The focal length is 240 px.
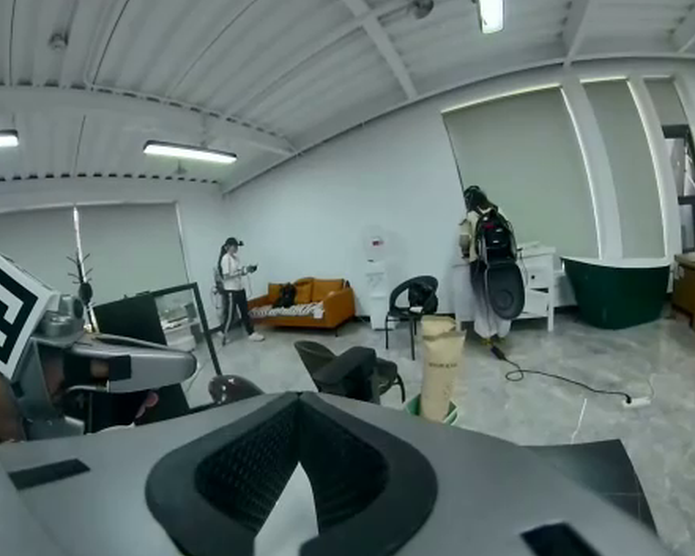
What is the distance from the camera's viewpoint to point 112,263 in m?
2.440

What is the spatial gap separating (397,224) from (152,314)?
2576 mm

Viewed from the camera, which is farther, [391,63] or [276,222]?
[276,222]

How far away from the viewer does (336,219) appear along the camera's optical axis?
310.3 cm

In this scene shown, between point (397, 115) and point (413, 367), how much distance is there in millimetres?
2743

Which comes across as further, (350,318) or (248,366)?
(350,318)

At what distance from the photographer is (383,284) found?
105.06 inches

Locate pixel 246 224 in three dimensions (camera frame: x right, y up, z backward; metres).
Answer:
(-1.681, 0.910, -3.718)

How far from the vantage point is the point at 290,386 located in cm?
165.7

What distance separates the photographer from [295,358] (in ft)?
6.853

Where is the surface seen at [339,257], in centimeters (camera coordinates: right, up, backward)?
(-10.2, 27.2, -317.2)

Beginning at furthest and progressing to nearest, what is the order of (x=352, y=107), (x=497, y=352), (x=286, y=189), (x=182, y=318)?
(x=286, y=189) > (x=352, y=107) > (x=497, y=352) > (x=182, y=318)

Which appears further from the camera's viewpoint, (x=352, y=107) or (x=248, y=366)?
(x=352, y=107)

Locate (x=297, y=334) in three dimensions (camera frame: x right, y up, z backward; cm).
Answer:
(-56.3, -65.1, -263.2)

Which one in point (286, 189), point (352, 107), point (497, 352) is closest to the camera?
point (497, 352)

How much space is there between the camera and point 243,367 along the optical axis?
194.9 cm

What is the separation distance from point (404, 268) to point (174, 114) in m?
3.349

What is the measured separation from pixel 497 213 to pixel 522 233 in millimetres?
869

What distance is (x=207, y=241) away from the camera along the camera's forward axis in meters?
3.702

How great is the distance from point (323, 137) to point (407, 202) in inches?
56.16

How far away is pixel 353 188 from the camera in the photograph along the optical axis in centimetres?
293.7

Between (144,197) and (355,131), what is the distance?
10.822 ft

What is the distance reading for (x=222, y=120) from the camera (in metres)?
2.403
